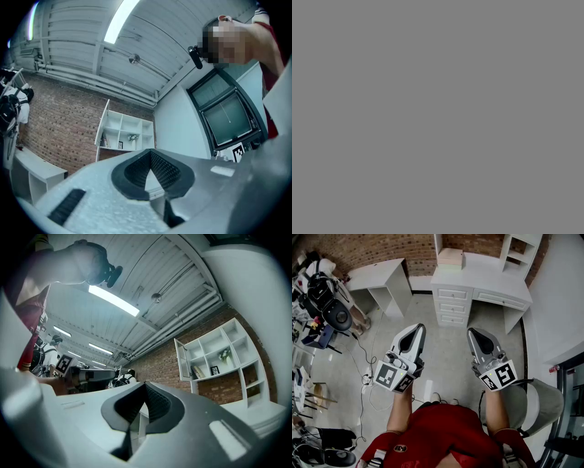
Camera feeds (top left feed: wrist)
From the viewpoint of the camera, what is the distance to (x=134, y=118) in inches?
56.41

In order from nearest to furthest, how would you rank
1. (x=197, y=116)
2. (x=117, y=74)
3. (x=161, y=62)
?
1. (x=197, y=116)
2. (x=161, y=62)
3. (x=117, y=74)

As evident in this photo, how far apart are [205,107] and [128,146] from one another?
1.749 metres

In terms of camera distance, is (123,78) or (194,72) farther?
(123,78)

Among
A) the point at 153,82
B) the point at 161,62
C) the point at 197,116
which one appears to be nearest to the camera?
the point at 197,116

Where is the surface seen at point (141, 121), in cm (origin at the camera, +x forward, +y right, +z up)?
(148.1, -13.4, -10.7)

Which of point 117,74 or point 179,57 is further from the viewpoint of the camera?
point 117,74

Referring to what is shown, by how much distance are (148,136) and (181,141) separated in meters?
0.687

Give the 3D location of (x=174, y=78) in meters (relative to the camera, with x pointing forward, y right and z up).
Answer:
(1.610, 0.711, 0.987)

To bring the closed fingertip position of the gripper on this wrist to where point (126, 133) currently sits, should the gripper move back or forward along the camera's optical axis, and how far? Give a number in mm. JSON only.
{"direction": "forward", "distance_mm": 1152}

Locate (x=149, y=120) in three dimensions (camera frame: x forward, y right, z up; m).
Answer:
(2.018, 0.060, -0.132)

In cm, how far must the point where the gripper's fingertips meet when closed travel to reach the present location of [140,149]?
119.7

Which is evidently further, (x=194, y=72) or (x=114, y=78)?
(x=114, y=78)

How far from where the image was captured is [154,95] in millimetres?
2012

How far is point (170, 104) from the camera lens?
173.7cm

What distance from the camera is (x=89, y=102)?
4.276 feet

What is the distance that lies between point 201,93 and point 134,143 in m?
1.929

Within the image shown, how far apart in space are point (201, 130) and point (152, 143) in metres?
0.945

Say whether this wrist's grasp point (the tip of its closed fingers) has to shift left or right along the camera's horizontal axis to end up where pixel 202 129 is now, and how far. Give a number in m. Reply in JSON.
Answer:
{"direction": "right", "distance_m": 0.941}

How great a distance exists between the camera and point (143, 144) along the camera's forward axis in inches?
56.46

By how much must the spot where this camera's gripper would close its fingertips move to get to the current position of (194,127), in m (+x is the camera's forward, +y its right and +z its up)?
(0.934, 0.795, -0.150)

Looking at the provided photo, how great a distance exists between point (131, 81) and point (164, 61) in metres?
0.979

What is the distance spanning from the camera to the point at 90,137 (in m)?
1.045

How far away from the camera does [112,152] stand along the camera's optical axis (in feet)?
3.729

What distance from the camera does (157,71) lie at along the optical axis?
1537mm

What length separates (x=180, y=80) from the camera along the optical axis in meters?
1.540

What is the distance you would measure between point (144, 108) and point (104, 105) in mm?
1159
